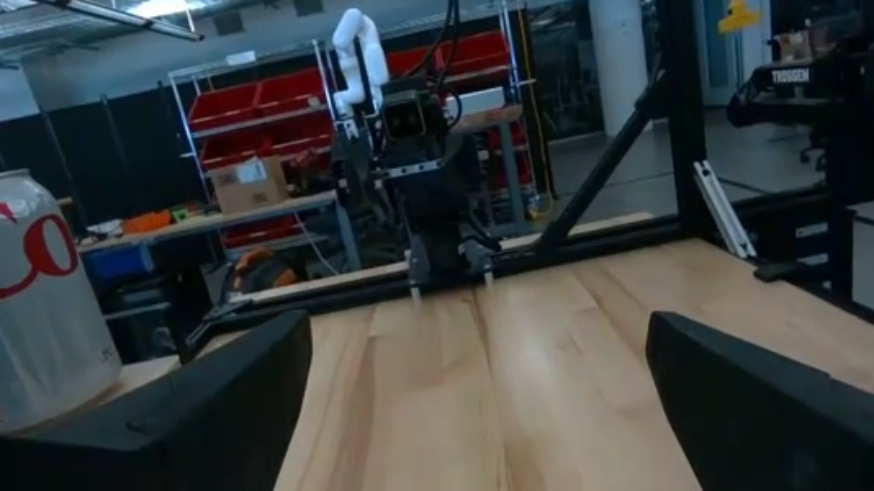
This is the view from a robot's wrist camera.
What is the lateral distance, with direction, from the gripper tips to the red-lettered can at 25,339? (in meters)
left 0.208 metres
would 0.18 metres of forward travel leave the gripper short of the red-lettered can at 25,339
no
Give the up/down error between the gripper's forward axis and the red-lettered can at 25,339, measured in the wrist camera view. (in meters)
down 0.070 metres
